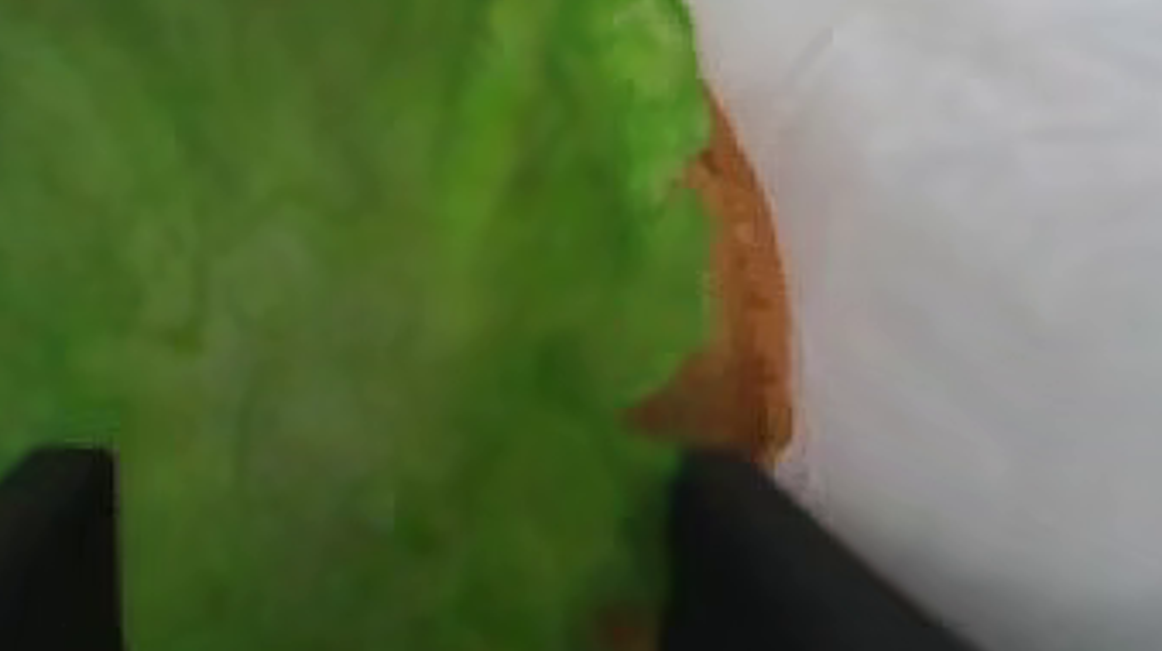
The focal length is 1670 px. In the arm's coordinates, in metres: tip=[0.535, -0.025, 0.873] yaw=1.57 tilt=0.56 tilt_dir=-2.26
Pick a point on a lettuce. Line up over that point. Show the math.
Lettuce: at (272, 347)
Going straight down, the gripper lands at: (527, 470)
Gap right in the image ≈ -0.026 m
Gap up in the image ≈ 0.010 m
Image right, in the arm's axes = (cos(yaw), sin(yaw)) = (cos(1.57), sin(1.57)) = (0.001, 1.000)
Image up, in the arm's axes = (-sin(yaw), cos(yaw)) = (-1.000, 0.001)
Move = gap right × image right + gap up × image up = -0.026 × (0.001, 1.000) + 0.010 × (-1.000, 0.001) = (-0.010, -0.026) m
Target = tip + move = (0.535, -0.025) + (-0.010, -0.026) = (0.525, -0.051) m
Length of the move = √((-0.010)² + (-0.026)²) = 0.028 m
Lined up already (within 0.02 m)? 0.028 ≥ 0.02, so no
